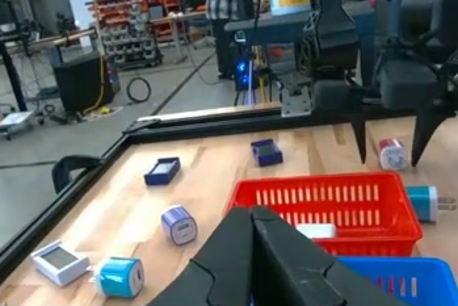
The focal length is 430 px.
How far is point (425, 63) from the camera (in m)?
0.437
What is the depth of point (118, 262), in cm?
38.1
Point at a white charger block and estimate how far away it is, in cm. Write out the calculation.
Pixel: (63, 264)
Endpoints: (46, 275), (70, 251)
Apparent size = √((70 − 46)² + (275 − 251)²) = 34 px
Real size ≈ 3.3 cm
Distance from the camera = focal length × real size / apparent size = 430 × 3.3 / 34 = 41.7 cm
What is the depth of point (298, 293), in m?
0.065
